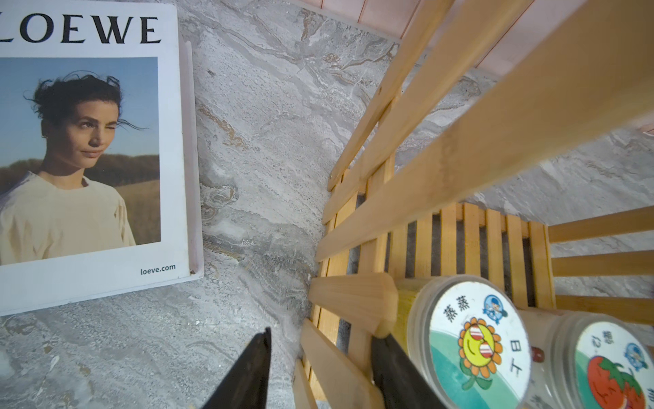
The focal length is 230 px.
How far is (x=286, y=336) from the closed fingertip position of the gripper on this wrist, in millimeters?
146

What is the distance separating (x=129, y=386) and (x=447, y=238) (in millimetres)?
326

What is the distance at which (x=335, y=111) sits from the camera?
0.976 ft

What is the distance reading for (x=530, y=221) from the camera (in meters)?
0.285

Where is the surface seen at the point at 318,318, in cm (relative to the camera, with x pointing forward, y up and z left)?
(19.9, -8.9, 0.2)

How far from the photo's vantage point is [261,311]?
8.78 inches

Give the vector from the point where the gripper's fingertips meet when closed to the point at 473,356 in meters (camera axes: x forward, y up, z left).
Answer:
(0.047, -0.035, -0.095)

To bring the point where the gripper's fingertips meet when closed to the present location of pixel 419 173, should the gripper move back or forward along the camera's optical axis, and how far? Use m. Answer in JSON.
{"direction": "back", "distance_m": 0.020}

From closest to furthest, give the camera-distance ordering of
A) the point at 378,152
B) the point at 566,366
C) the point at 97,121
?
the point at 378,152, the point at 566,366, the point at 97,121

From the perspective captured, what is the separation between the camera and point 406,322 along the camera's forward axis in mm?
156

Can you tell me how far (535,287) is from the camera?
26.4 cm

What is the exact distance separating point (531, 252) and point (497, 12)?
0.314 meters

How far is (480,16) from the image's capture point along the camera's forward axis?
0.218ft

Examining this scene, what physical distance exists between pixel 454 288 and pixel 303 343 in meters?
0.132

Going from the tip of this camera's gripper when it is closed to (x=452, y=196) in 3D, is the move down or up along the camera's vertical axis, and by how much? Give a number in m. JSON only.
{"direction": "up", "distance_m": 0.054}

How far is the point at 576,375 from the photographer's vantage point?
0.150 m

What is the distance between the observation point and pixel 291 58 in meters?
0.306

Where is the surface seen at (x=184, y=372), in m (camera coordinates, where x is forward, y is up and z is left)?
(0.200, -0.134, 0.119)

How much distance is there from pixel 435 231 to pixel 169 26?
1.163ft

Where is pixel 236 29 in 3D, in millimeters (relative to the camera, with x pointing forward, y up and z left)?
(302, 222, 112)

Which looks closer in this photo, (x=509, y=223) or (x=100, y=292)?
(x=100, y=292)

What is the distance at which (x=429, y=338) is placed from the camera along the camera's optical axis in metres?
0.141

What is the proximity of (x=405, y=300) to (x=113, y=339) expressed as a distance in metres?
0.246

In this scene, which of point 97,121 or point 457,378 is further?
point 97,121

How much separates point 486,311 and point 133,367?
28.0 centimetres

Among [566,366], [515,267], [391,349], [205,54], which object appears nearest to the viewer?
[391,349]

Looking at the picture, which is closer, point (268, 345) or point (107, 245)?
point (268, 345)
